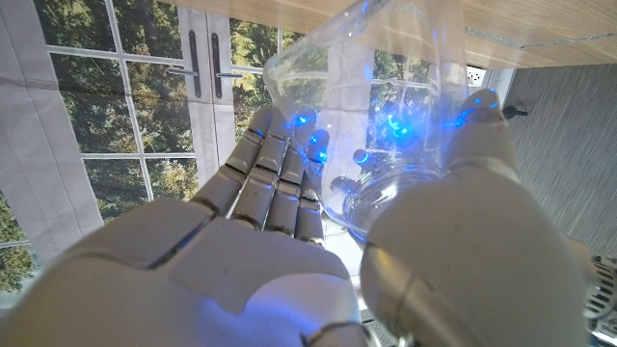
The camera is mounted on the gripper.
Say the depth of point (115, 129).
a: 0.481 m
b: 0.723 m
a: 0.481 m
Range to point (108, 81)?
a: 0.450 m
b: 0.823 m
a: 0.450 m
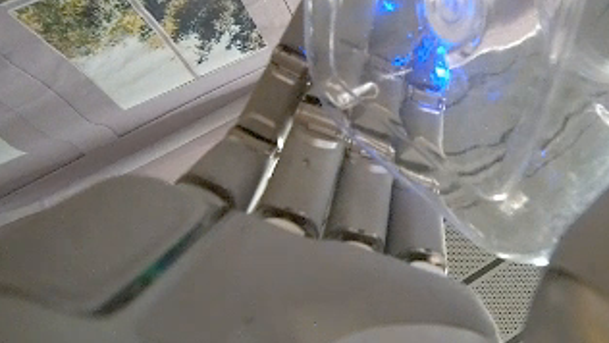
Say the depth of point (187, 89).
a: 0.254 m
b: 0.740 m
c: 0.434 m
b: 0.740 m
Range to point (239, 99)?
a: 5.726 m
b: 2.949 m
c: 1.518 m
d: 0.782 m
d: 0.782 m
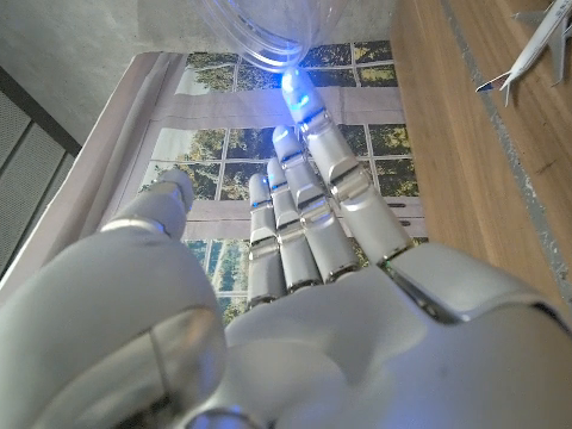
Say the depth of point (136, 85).
a: 1.722 m
b: 0.442 m
c: 0.224 m
d: 0.872 m
d: 0.872 m
Range to the plane located at (540, 43)?
a: 0.555 m
b: 0.293 m
b: 0.293 m
